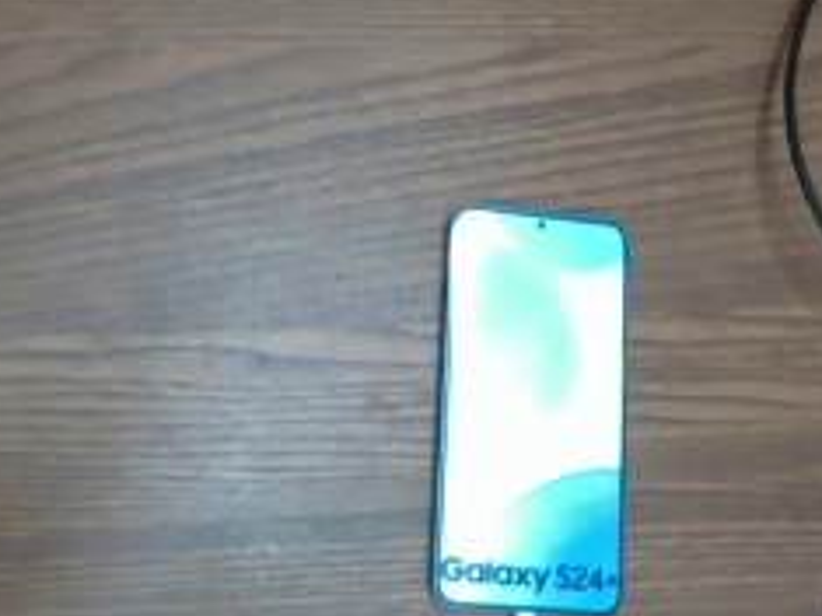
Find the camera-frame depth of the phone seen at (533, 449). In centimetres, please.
About 44.9 centimetres.
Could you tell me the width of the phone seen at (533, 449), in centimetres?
About 7.4 centimetres.
